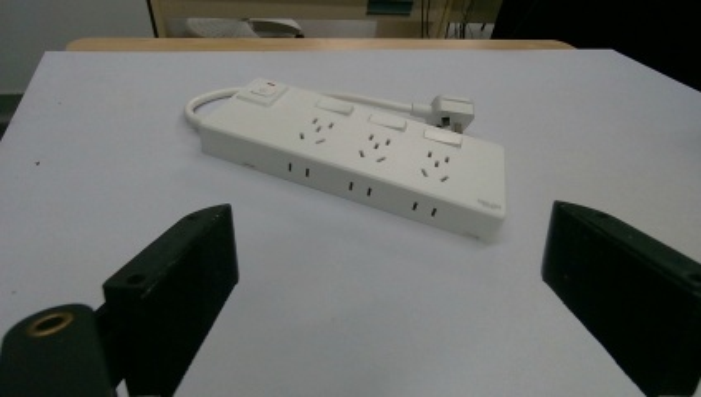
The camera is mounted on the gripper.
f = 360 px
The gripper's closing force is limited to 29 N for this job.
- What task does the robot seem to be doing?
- It may be about to reach for the white object on the table, but the photo alone doesn't make the task certain.
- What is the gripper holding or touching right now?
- The gripper is open and isn't holding or touching anything.
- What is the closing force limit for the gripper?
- The closing force limit is 29 N.
- How far back from the lens is the point at [200, 273]? Reply in plain English.
- 0.080 m, roughly.
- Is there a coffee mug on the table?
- No, there isn't.
